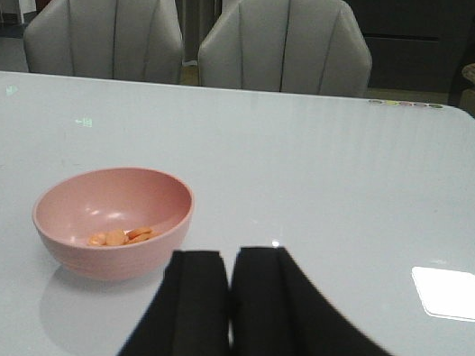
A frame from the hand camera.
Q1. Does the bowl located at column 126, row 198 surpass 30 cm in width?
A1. No.

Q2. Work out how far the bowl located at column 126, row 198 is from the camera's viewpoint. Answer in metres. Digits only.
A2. 0.442

